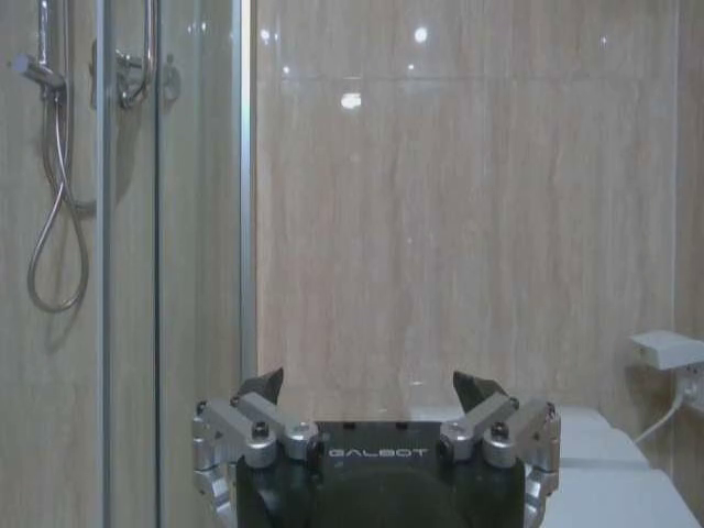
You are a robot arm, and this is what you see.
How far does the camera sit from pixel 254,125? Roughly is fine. 90 cm
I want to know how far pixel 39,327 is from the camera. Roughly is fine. 87 cm
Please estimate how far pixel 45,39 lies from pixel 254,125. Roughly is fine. 50 cm
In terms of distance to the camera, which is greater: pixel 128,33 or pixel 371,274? Pixel 371,274
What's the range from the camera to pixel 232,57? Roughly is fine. 87 cm
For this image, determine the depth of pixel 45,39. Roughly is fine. 84 cm
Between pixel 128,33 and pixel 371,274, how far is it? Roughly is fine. 59 cm
